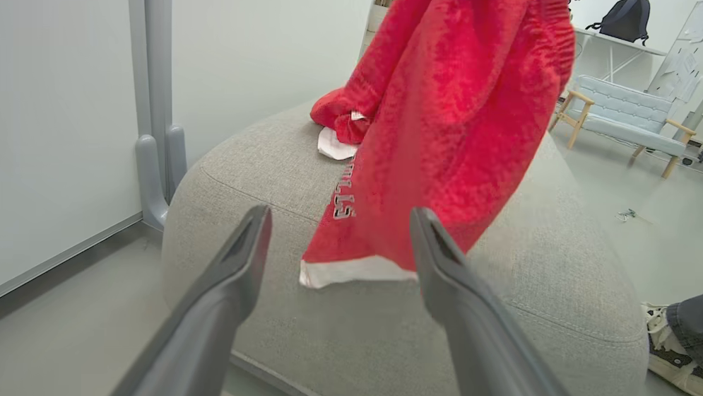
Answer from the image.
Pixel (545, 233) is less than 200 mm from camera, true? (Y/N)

N.

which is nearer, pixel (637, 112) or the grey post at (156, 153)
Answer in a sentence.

Measured from the camera, the closer of pixel (637, 112) and the grey post at (156, 153) is the grey post at (156, 153).

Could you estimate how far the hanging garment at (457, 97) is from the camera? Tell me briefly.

The depth of the hanging garment at (457, 97) is 191 mm.

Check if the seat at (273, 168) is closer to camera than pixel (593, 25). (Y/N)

Y.

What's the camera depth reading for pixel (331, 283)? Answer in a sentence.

Relative to the camera, pixel (331, 283) sits at a depth of 331 mm.

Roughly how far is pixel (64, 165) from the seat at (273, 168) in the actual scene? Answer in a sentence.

The straight-line distance between pixel (64, 165) and the seat at (273, 168) is 344 mm.

